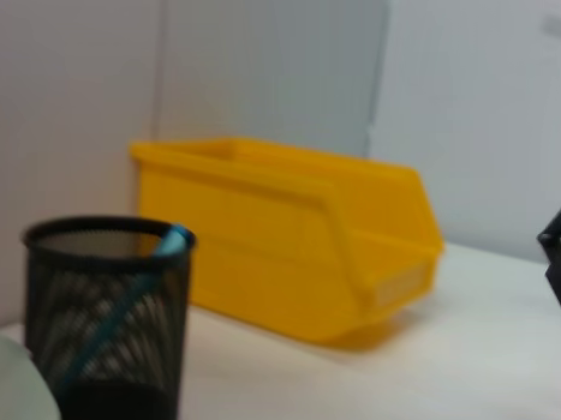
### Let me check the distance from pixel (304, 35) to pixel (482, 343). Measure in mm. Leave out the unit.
363

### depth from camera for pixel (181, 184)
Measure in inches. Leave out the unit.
21.5

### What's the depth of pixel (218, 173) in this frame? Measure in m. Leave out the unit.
0.521

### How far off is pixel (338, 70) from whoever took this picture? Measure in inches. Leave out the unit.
32.3

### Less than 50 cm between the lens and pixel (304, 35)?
No.

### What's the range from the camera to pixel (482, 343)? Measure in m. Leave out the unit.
0.553

